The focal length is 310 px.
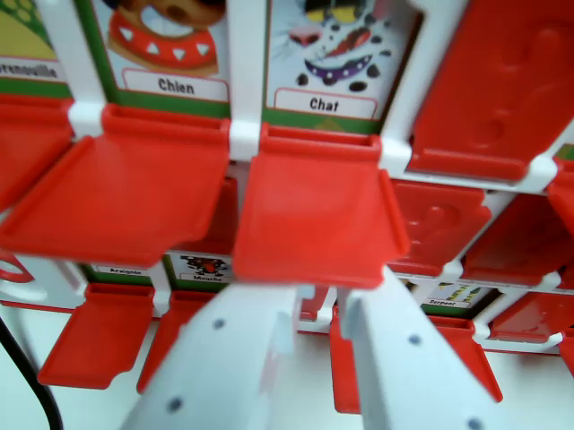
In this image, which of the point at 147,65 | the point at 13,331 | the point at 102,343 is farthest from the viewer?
the point at 13,331

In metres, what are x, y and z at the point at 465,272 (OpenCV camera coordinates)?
(0.052, 0.020, 0.094)

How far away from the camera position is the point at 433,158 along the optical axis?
63 mm

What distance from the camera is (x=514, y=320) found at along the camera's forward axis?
11.4cm

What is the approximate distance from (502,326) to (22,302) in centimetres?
18.9

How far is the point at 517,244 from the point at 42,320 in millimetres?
183

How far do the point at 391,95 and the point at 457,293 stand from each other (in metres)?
0.090

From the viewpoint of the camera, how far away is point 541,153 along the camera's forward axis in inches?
2.42

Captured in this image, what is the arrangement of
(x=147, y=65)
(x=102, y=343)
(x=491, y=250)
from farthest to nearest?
(x=102, y=343) > (x=491, y=250) > (x=147, y=65)

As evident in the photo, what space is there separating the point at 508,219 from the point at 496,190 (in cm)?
1.3

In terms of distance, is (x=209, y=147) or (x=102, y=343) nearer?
(x=209, y=147)

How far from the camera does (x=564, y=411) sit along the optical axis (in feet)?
0.481

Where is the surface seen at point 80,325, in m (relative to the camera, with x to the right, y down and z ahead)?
(-0.074, 0.042, 0.110)

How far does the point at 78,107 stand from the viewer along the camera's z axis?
0.062 m

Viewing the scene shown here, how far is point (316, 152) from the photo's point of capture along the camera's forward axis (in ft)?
0.210

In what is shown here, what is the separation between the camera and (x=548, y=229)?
79 mm

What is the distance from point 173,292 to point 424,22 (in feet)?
0.384

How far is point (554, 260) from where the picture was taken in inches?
3.46

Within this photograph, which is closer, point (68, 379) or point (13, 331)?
point (68, 379)

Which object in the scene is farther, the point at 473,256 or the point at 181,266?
the point at 181,266

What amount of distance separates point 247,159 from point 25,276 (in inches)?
4.11

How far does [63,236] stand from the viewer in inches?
1.71

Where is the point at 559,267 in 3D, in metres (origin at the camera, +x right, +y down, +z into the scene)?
(0.078, 0.018, 0.090)
